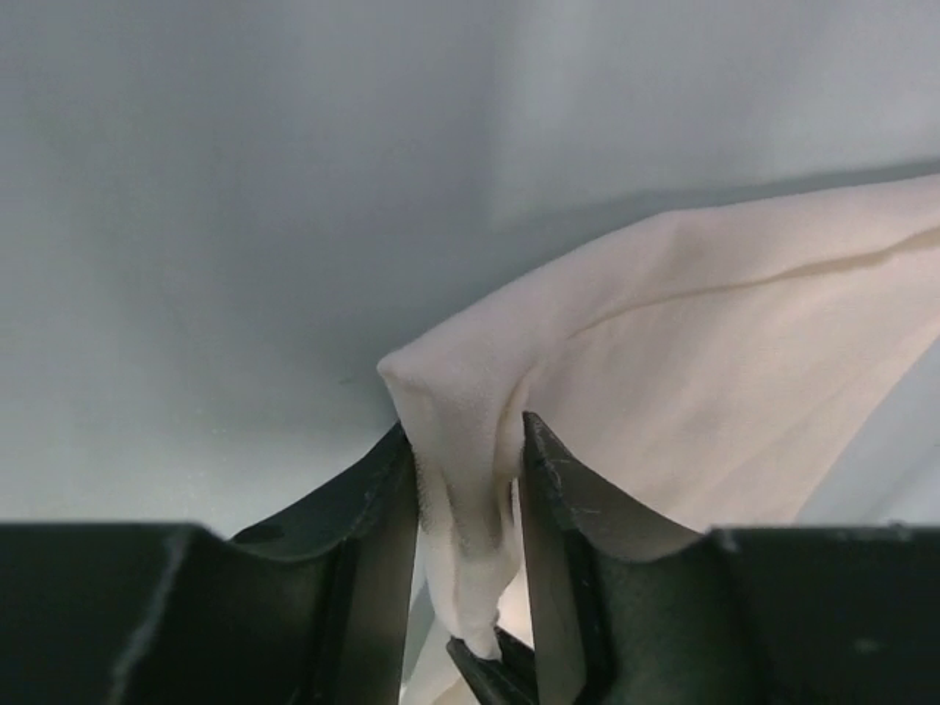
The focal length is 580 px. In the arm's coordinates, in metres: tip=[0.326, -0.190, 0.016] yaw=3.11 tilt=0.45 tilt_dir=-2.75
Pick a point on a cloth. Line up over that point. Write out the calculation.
Cloth: at (707, 351)
Where the gripper would land: (467, 425)
Gap right in the image ≈ 0.076 m
Gap up in the image ≈ 0.000 m
Image right, in the arm's axes = (cos(yaw), sin(yaw)) = (cos(3.11), sin(3.11)) = (-1.000, 0.032)
Image up, in the arm's axes = (-sin(yaw), cos(yaw)) = (-0.032, -1.000)
Move = gap right · image right + gap up · image up = 0.076 · (-1.000, 0.032) + 0.000 · (-0.032, -1.000) = (-0.076, 0.002) m
New position = tip + move = (0.326, -0.190) + (-0.076, 0.002) = (0.250, -0.188) m
Distance to move = √((-0.076)² + 0.002²) = 0.076 m
Already lined up (within 0.02 m)? 0.076 ≥ 0.02, so no
